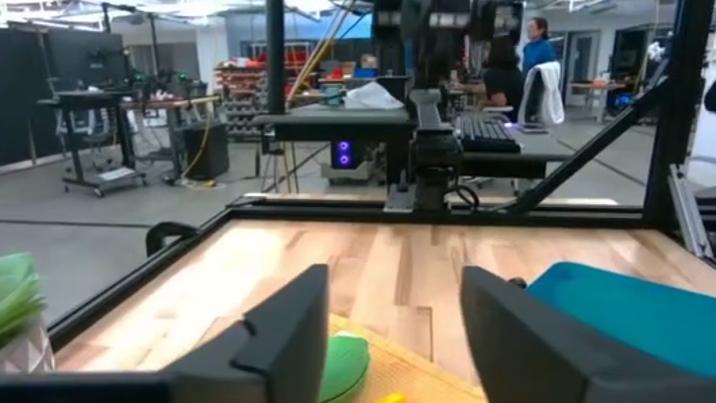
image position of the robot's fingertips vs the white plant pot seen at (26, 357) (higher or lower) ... Higher.
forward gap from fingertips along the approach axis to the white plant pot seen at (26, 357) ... 86 millimetres.
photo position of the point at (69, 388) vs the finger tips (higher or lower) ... Lower.
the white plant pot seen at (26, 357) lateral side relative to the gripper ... Left.
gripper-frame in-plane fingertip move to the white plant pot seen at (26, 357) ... 181 millimetres to the left; 94 millimetres down.
